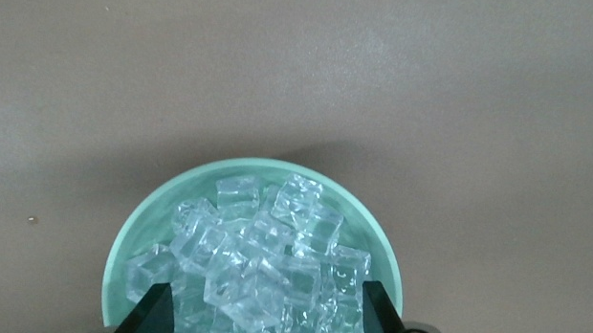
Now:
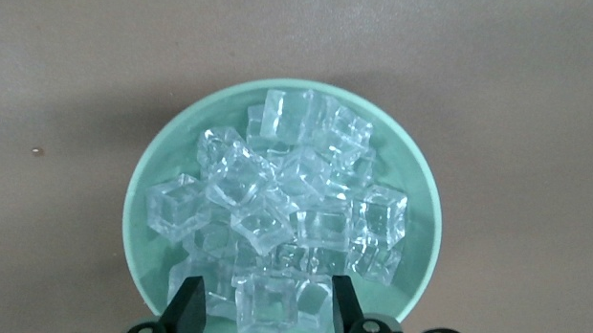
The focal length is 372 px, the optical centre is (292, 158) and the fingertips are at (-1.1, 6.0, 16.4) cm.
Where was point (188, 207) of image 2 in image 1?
[164, 276]
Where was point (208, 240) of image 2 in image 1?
[184, 306]
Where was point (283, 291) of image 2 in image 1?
out of view
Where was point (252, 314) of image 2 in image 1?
out of view
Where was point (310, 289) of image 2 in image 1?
out of view
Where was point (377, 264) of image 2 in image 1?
[348, 324]
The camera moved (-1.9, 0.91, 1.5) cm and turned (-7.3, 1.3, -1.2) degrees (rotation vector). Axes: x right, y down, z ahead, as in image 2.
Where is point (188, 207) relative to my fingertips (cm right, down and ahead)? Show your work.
Same point in image 1: (164, 276)
Lens distortion: small
Without the rotation = (164, 276) rotated by (7.3, -1.3, 1.2) degrees = (157, 224)
Shift in x = 157 − 188 = -31 px
Pixels from centre = 157 − 292 = -135 px
Depth = (focal length × move right − pixels from centre × move ahead) ÷ shift = (372 × (-1.9) − (-135) × 1.5) ÷ (-31) = (-706.8 − (-202.5)) ÷ (-31) = -504.3 ÷ (-31) = 16.3 cm
Right of the camera = (x − centre x) × depth ÷ focal length = (188 − 292) × 16.3 ÷ 372 = -4.6 cm
Down from the camera = (y − centre y) × depth ÷ focal length = (207 − 158) × 16.3 ÷ 372 = 2.1 cm
Offset = (right, down, depth) − fingertips = (-4.6, 2.1, 16.3) − (-1.1, 6.0, 16.4) = (-3.5, -3.9, -0.1) cm
Is that point where the fingertips would close? no
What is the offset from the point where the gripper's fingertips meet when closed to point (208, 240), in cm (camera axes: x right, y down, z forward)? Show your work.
Same point in image 1: (184, 306)
Lens distortion: small
Without the rotation = (184, 306) rotated by (7.3, -1.3, 1.2) degrees = (177, 252)
Shift in x = 177 − 208 = -31 px
Pixels from centre = 177 − 292 = -115 px
Depth = (focal length × move right − pixels from centre × move ahead) ÷ shift = (372 × (-1.9) − (-115) × 1.5) ÷ (-31) = (-706.8 − (-172.5)) ÷ (-31) = -534.3 ÷ (-31) = 17.2 cm
Right of the camera = (x − centre x) × depth ÷ focal length = (208 − 292) × 17.2 ÷ 372 = -3.9 cm
Down from the camera = (y − centre y) × depth ÷ focal length = (240 − 158) × 17.2 ÷ 372 = 3.8 cm
Offset = (right, down, depth) − fingertips = (-3.9, 3.8, 17.2) − (-1.1, 6.0, 16.4) = (-2.8, -2.2, 0.8) cm
Is that point where the fingertips would close? no
